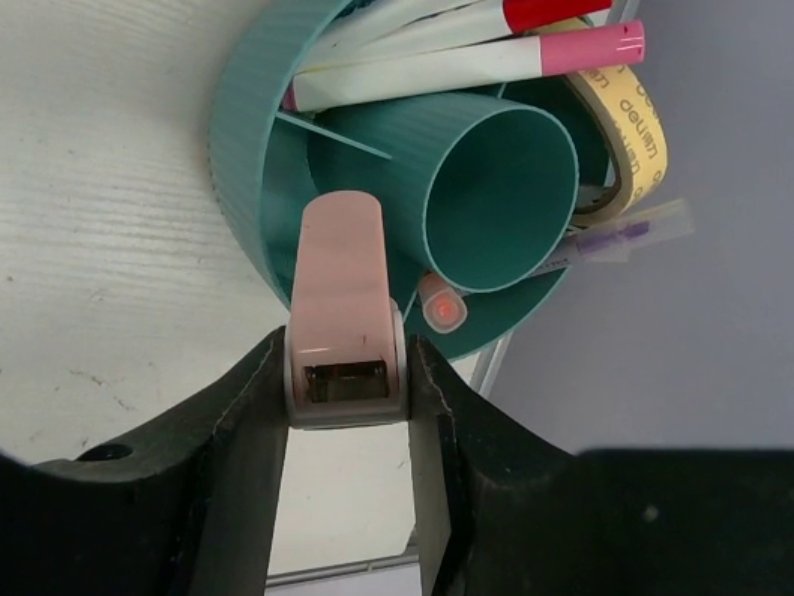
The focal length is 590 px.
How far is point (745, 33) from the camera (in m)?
0.32
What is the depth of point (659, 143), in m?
0.20
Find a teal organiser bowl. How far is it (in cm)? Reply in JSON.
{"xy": [470, 171], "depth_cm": 24.2}
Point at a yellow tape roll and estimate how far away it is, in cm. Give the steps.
Location: (620, 107)
Endpoints: (614, 68), (622, 212)
Span in the image = √((622 − 614)² + (212 − 68)²) = 144 px
Real span ≈ 4.8 cm
Distance = focal length × real span / span in the image = 590 × 4.8 / 144 = 19.7 cm
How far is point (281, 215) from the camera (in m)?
0.26
